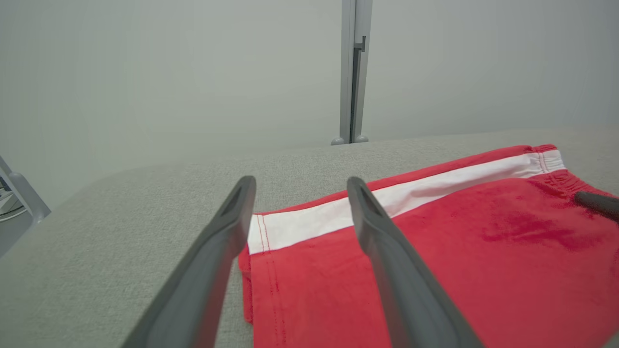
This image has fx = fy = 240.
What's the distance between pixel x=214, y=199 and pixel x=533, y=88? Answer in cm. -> 87 centimetres
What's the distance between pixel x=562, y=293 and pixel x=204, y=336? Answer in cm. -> 22 centimetres
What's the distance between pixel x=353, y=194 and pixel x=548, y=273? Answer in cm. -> 18 centimetres
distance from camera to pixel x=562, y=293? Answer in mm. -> 153 millimetres
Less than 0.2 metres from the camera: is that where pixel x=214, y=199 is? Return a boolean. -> false
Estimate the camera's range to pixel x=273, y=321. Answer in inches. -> 6 inches
